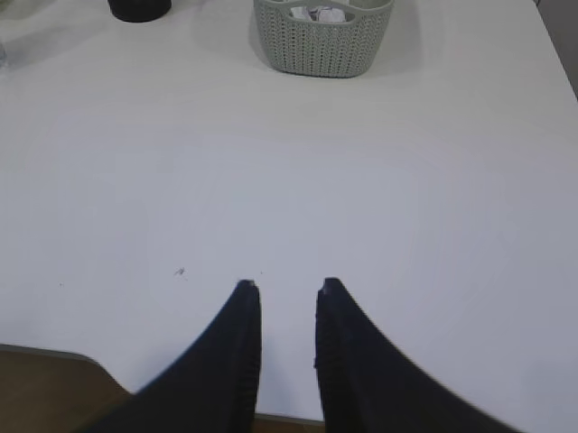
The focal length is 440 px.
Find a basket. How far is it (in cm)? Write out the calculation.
Pixel: (325, 46)
Endpoints: (259, 39), (382, 39)
Size in pixels = 382 - 259 = 123 px
True size ≈ 13.3 cm
Depth = focal length * true size / size in pixels = 440 * 13.3 / 123 = 47.6 cm
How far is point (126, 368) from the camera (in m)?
0.315
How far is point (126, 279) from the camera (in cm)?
35.6
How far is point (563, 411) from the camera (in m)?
0.301
